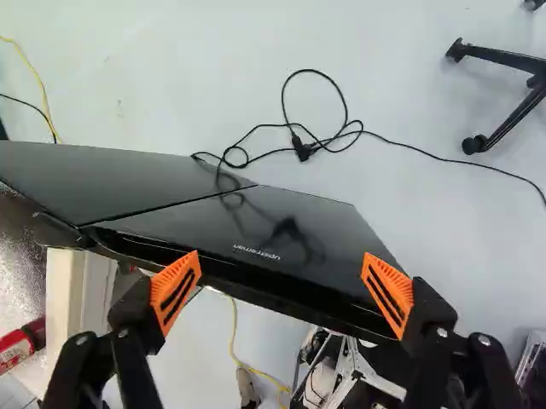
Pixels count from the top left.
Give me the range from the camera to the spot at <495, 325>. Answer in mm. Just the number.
921
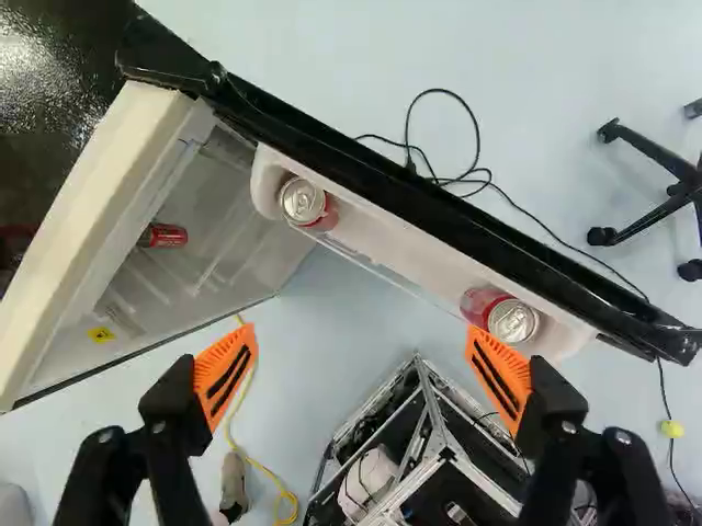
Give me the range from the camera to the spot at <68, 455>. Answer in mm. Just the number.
1205
